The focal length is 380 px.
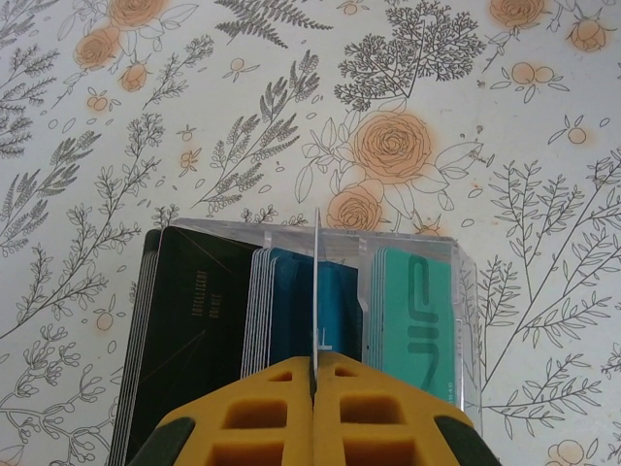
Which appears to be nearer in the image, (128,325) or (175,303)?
(175,303)

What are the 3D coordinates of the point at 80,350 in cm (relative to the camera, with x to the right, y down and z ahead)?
(-11.6, 6.1, 19.5)

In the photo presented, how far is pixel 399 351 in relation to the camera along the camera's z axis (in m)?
0.132

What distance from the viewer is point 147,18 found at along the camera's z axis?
243mm

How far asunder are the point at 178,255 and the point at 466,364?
0.129 meters

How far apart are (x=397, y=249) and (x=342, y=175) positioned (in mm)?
71

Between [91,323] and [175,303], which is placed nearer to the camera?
[175,303]

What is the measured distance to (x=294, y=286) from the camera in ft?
0.418

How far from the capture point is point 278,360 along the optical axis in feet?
0.392

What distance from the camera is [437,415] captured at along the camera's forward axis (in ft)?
0.205

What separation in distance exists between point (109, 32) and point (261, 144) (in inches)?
5.37

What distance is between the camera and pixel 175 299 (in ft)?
0.394

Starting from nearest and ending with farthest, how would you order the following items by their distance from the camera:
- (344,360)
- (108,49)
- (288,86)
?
(344,360)
(288,86)
(108,49)

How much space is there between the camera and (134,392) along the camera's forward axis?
110 millimetres

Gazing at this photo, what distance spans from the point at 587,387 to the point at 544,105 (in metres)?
0.133

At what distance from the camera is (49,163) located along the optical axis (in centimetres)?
22.6

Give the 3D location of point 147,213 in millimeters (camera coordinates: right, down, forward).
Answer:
(-87, -11, 208)
